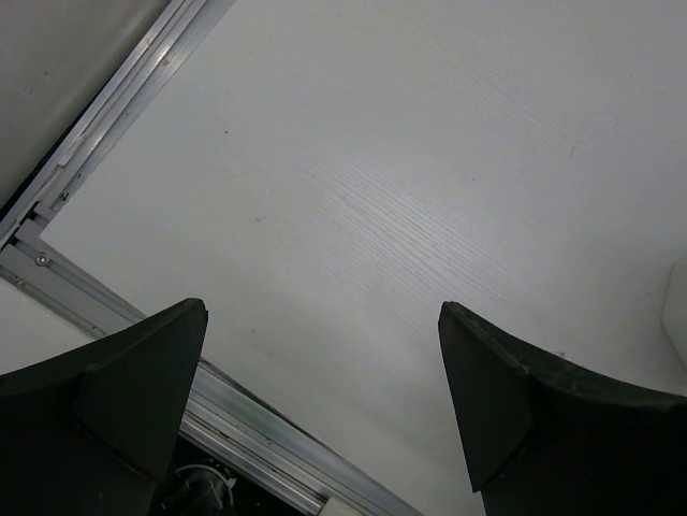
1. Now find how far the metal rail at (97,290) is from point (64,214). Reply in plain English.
About 7.8 centimeters apart.
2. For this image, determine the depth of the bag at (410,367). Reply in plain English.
I don't see any bag in this image.
